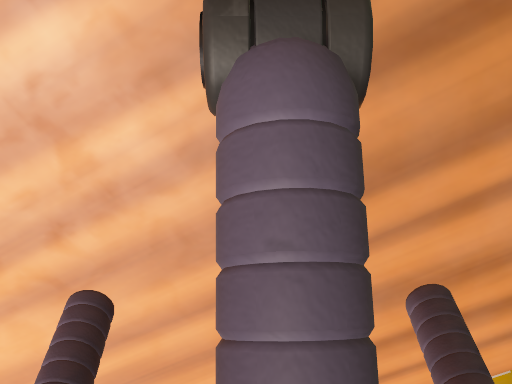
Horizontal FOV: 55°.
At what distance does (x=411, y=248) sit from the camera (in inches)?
11.45

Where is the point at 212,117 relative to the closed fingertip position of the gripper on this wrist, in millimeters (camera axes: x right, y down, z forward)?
(-22, -44, 106)

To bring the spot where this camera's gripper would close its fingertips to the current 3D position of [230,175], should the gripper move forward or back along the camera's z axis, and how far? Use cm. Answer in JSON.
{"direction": "back", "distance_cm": 8.8}

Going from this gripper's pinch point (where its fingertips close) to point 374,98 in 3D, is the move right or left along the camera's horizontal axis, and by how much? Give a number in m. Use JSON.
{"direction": "right", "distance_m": 0.055}

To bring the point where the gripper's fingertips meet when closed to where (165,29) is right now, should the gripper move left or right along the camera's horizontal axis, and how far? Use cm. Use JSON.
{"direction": "left", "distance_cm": 4.0}

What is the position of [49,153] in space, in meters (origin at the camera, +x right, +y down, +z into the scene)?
(-0.103, -0.019, 0.245)

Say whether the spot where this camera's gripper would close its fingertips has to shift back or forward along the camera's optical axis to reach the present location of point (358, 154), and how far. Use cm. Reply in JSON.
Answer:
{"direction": "back", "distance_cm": 8.7}

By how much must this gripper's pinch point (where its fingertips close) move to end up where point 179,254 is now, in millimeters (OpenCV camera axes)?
(-46, 28, 157)

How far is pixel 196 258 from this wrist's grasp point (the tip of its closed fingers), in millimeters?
166

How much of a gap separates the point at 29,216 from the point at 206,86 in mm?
251

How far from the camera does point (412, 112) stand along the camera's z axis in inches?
9.40

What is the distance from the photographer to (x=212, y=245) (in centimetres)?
28.4

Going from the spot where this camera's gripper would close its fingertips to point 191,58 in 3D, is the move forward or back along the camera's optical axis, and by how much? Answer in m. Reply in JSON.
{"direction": "forward", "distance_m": 0.088}

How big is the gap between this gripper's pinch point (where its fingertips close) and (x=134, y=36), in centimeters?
12.4

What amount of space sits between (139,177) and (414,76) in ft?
0.474

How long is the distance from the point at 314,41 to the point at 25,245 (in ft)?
0.902

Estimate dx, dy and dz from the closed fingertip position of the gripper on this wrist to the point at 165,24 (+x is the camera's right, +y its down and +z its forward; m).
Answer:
(-0.040, -0.080, 0.079)

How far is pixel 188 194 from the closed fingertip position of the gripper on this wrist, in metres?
0.137

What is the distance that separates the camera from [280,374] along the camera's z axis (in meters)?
0.036

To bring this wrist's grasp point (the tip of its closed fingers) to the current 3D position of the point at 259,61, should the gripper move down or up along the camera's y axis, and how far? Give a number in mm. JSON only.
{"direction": "up", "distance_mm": 20}
